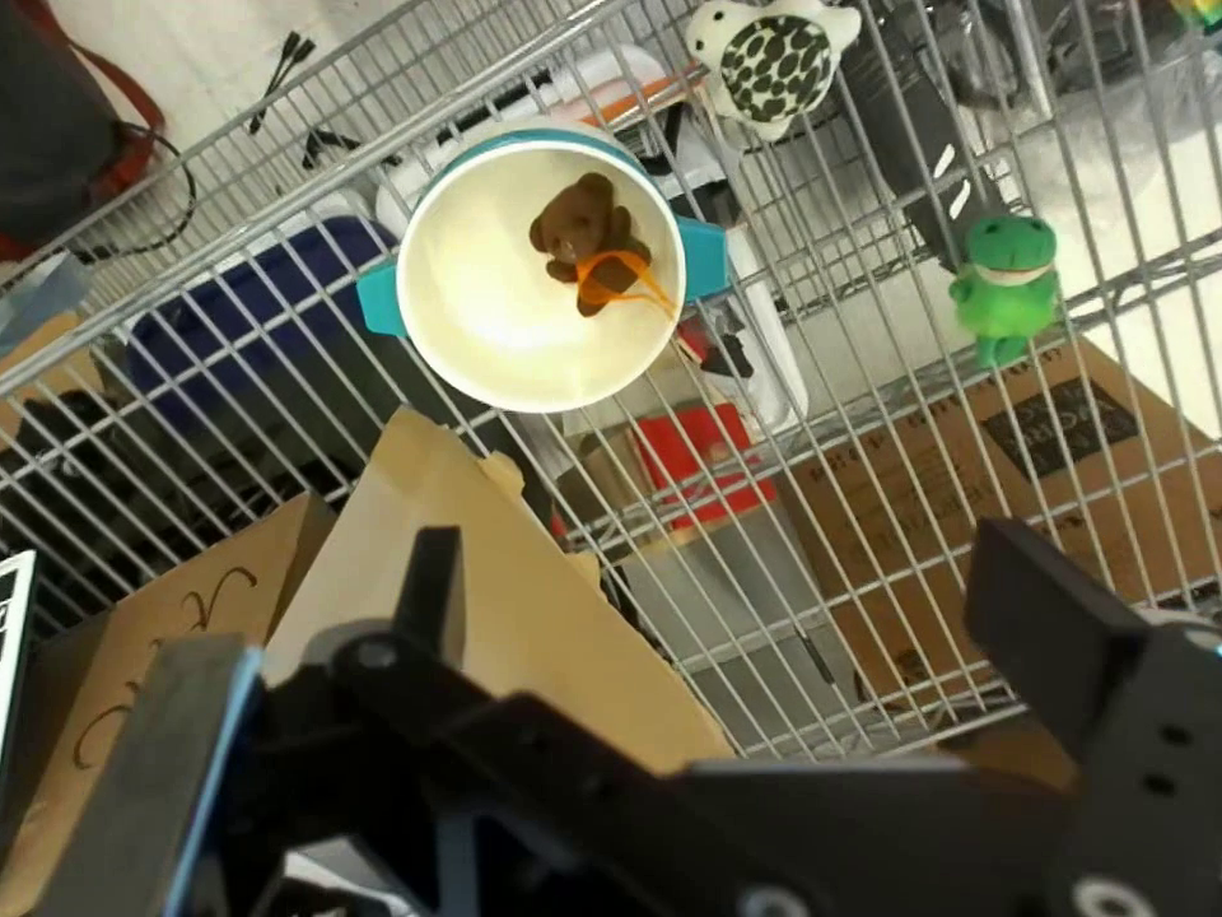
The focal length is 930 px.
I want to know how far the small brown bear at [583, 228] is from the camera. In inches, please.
16.4 inches

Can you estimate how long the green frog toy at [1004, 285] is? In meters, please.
0.072 meters

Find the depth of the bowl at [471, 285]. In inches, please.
17.2 inches

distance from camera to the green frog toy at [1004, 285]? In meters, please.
0.429 meters

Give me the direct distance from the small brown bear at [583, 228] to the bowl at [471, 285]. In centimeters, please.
6.0 centimeters

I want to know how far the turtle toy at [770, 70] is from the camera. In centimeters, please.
38.3 centimeters

